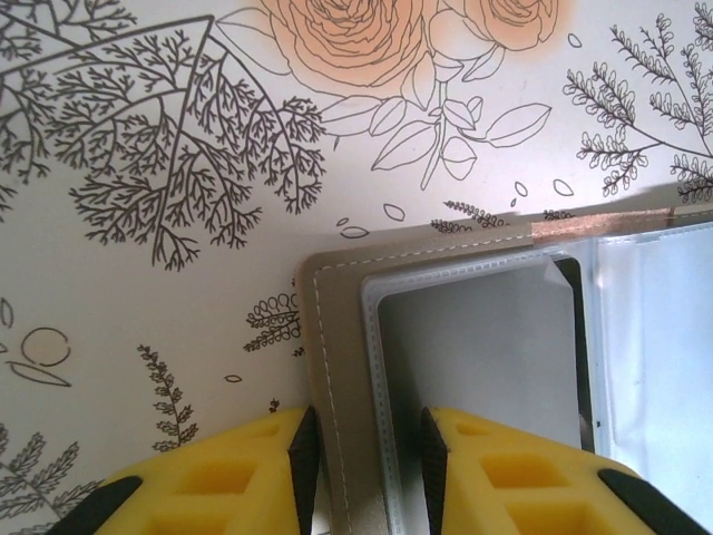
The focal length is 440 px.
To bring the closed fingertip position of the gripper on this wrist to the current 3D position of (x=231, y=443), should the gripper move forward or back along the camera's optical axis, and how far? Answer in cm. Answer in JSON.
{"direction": "back", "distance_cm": 2.0}

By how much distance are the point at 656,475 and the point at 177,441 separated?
137 millimetres

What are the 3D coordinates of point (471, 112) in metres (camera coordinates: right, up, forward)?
(0.026, 0.037, 0.101)

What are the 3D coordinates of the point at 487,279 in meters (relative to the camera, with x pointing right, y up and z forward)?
(0.030, -0.003, 0.101)

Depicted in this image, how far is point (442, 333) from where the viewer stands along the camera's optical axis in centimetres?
9.8

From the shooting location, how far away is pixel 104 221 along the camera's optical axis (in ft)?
0.26

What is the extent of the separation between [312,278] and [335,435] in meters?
0.03

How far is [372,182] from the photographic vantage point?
9.5cm

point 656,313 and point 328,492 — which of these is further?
point 656,313

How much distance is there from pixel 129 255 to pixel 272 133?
0.04 meters

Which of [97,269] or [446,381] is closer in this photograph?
[97,269]

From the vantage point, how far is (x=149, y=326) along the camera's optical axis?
0.271ft

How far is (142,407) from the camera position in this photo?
0.08 metres

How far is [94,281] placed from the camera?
0.08 meters

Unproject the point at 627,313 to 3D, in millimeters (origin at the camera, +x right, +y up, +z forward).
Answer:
(74, -13, 120)

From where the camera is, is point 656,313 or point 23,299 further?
point 656,313

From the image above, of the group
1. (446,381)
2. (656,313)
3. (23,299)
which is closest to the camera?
(23,299)

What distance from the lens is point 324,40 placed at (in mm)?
89

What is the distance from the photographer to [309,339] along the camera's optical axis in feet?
0.30

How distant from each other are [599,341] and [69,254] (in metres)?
0.12

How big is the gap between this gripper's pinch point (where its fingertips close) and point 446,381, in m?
0.02

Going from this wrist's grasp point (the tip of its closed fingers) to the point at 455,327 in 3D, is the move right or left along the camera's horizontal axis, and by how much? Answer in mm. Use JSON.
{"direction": "right", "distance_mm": 20}

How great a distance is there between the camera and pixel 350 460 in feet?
0.31

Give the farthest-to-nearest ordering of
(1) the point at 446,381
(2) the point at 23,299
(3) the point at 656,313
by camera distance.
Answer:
(3) the point at 656,313 → (1) the point at 446,381 → (2) the point at 23,299

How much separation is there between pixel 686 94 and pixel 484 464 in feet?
0.40

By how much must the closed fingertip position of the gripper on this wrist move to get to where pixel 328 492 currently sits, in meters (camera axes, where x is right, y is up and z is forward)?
(-0.009, -0.015, 0.001)

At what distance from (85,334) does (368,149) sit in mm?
66
